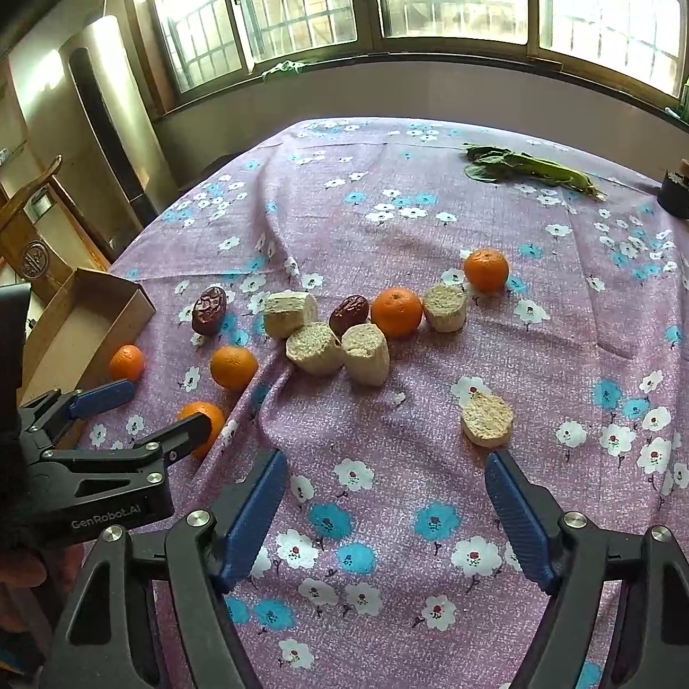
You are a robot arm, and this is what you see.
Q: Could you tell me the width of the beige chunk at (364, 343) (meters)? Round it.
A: 0.03 m.
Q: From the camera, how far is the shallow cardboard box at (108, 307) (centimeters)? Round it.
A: 28 cm.
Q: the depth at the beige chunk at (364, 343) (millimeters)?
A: 185 mm.
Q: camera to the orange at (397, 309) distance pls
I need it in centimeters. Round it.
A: 20 cm.
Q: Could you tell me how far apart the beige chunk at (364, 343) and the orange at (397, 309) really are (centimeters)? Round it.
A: 3 cm.
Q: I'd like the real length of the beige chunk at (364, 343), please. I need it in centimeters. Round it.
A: 4 cm.
